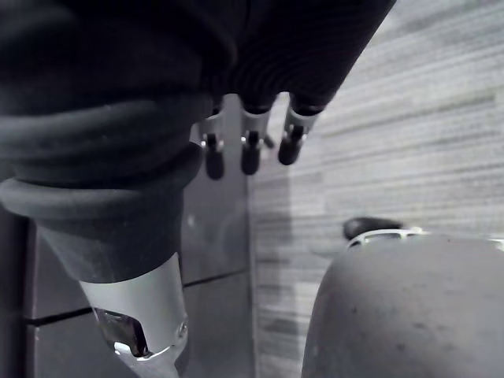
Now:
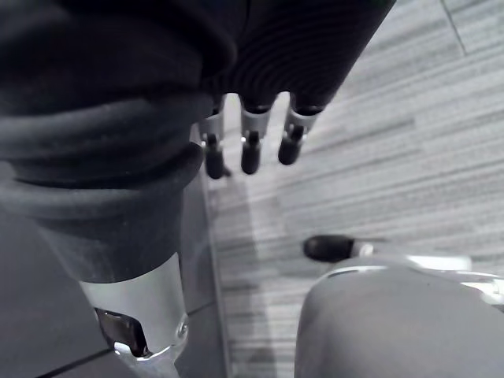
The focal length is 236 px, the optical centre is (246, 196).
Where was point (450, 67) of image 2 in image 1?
out of view
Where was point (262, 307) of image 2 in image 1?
[291, 282]
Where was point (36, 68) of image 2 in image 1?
on the gripper
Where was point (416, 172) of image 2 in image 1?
[488, 157]
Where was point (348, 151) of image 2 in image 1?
[409, 128]
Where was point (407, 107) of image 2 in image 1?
[488, 81]
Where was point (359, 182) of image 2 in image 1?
[417, 163]
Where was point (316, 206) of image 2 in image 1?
[363, 186]
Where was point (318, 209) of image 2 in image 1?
[365, 190]
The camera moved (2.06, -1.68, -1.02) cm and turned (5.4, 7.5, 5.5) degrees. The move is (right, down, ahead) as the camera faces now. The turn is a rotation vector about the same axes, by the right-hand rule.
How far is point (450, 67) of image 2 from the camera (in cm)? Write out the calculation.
Same point in image 1: out of view, so can't triangulate
Depth ≈ 50.4 cm
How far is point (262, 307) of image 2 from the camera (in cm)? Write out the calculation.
Same point in image 1: (291, 282)
Lens distortion: small
With the camera's turn undone = (291, 282) rotated by (-5.4, -7.5, -5.5) degrees = (270, 303)
Parallax in x = 270 - 262 = 8 px, too small to triangulate
Depth ≈ 61.7 cm
